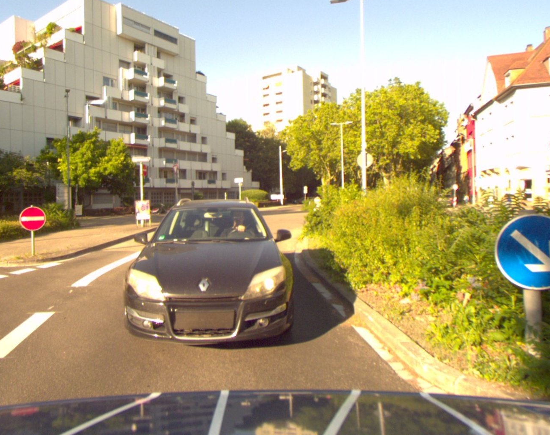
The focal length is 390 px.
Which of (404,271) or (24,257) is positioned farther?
(24,257)

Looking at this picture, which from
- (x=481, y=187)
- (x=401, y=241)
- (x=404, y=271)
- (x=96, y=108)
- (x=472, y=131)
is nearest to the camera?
(x=404, y=271)

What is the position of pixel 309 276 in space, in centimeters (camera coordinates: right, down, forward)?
(58, 110, 760)

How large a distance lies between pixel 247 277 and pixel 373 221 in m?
3.13

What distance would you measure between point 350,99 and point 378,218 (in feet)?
138

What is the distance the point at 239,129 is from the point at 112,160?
45669 millimetres

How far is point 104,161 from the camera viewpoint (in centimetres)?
3446

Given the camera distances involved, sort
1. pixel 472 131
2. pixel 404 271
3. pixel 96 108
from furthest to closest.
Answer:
pixel 472 131 → pixel 96 108 → pixel 404 271

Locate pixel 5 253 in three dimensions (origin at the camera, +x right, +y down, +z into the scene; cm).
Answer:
(-821, 109, 1082)

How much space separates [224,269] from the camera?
4055 millimetres

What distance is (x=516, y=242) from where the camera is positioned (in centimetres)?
332

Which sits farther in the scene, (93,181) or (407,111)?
(407,111)

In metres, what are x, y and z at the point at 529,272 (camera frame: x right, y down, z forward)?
(1.92, 0.41, 3.31)

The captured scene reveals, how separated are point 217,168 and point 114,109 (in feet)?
66.3

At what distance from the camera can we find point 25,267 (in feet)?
26.8

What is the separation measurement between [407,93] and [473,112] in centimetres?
1513

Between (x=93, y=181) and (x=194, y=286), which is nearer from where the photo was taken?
(x=194, y=286)

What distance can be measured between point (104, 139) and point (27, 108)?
8.54 metres

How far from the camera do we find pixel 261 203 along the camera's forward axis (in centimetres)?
5774

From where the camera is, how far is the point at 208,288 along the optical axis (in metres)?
3.58

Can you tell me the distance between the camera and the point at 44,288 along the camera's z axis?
670 centimetres

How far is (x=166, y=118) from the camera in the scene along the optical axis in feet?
166

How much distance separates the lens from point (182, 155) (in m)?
56.1
